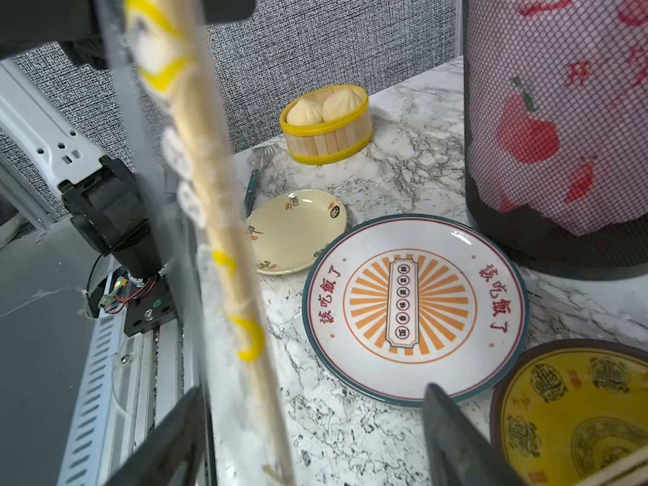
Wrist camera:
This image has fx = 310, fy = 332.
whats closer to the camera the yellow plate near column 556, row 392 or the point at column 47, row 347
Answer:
The closer one is the yellow plate near column 556, row 392.
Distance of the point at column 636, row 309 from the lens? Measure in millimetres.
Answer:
About 269 millimetres from the camera.
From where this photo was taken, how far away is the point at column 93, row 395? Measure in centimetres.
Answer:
It's about 32.9 centimetres away.
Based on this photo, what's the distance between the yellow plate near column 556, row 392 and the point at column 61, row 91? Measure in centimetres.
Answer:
Approximately 80.6 centimetres.
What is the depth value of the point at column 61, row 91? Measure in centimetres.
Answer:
54.8 centimetres from the camera.
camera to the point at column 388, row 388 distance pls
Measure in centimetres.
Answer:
Roughly 25.2 centimetres.
